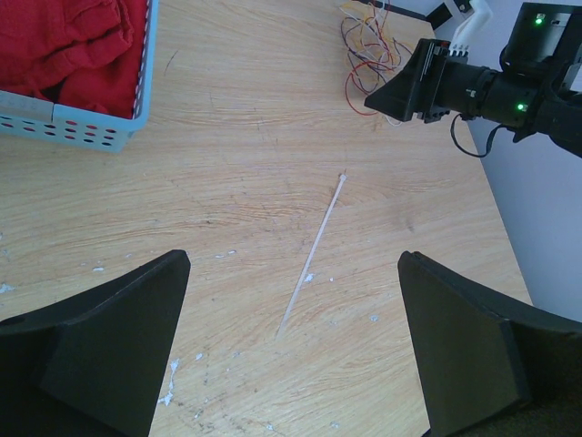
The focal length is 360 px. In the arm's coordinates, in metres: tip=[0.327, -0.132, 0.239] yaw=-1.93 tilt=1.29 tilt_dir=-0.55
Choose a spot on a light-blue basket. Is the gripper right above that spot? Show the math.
Light-blue basket: pixel (29, 117)
Where the gripper would land: (148, 311)
Offset right in the image ≈ -0.117 m
Offset up in the image ≈ 0.124 m
Image right, in the arm's axes = (cos(yaw), sin(yaw)) = (cos(-1.93), sin(-1.93)) = (-0.352, -0.936)
Image up, in the arm's axes = (-sin(yaw), cos(yaw)) = (0.936, -0.352)
Move = offset right × image right + offset up × image up = -0.117 × (-0.352, -0.936) + 0.124 × (0.936, -0.352) = (0.157, 0.066) m
Goal = tip + move = (0.327, -0.132) + (0.157, 0.066) = (0.484, -0.066) m
Distance to move = √(0.157² + 0.066²) = 0.170 m
Lined up (within 0.02 m)? 0.170 ≥ 0.02, so no
